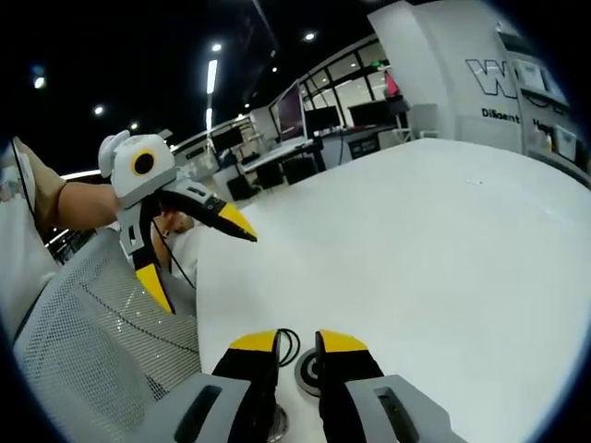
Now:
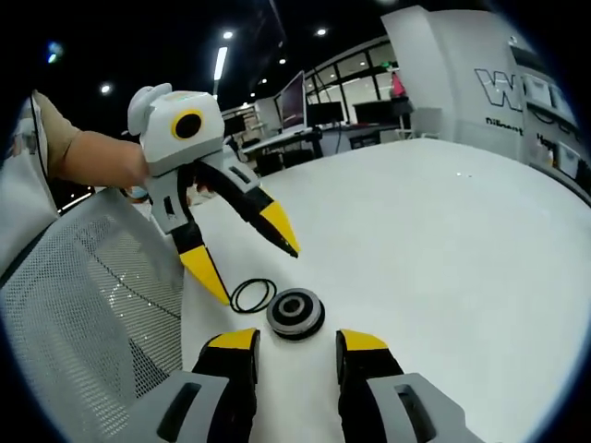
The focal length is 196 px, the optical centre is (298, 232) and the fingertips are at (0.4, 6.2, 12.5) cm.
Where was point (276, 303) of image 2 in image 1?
[304, 363]
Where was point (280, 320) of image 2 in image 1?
[307, 381]
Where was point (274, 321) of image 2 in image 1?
[301, 379]
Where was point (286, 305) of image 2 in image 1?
[313, 367]
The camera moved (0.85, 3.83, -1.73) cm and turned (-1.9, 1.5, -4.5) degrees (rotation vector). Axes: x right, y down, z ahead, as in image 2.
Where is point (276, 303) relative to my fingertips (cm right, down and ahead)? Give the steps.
Match in image 1: (304, 363)
Lens distortion: too large to triangulate
Depth by eye ≈ 14.5 cm
Right of the camera ≈ -1.7 cm
Down from the camera ≈ 5.5 cm
From the fingertips = (right, down, depth) - fingertips = (-1.7, 5.5, 14.5) - (0.4, 6.2, 12.5) = (-2.1, -0.7, 2.0) cm
Between the fingers? no
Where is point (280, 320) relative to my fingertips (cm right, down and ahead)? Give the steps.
Match in image 1: (307, 381)
Lens distortion: too large to triangulate
Depth by eye ≈ 13.1 cm
Right of the camera ≈ -1.3 cm
Down from the camera ≈ 6.4 cm
From the fingertips = (right, down, depth) - fingertips = (-1.3, 6.4, 13.1) - (0.4, 6.2, 12.5) = (-1.7, 0.2, 0.6) cm
Between the fingers? maybe
